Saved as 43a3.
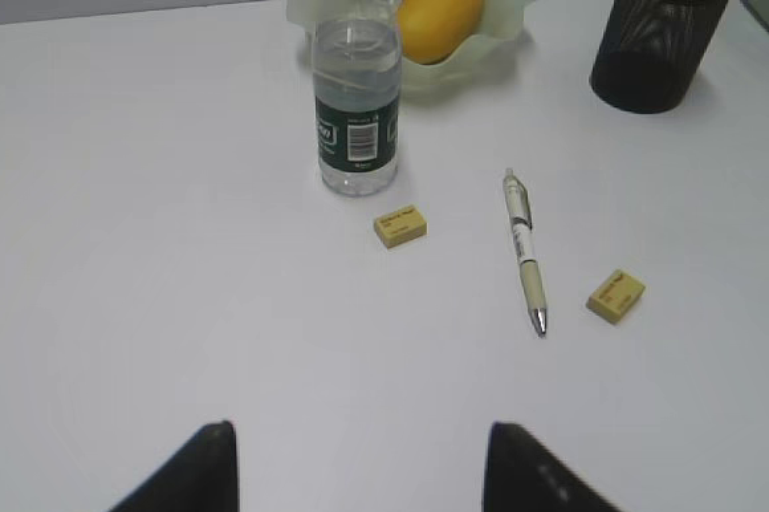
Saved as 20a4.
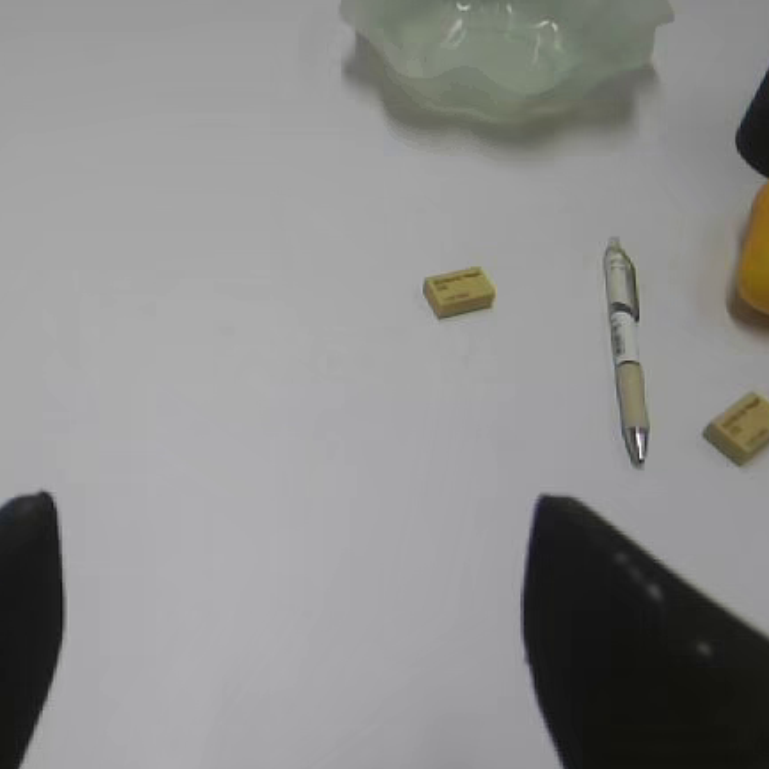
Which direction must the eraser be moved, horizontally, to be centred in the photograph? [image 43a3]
left

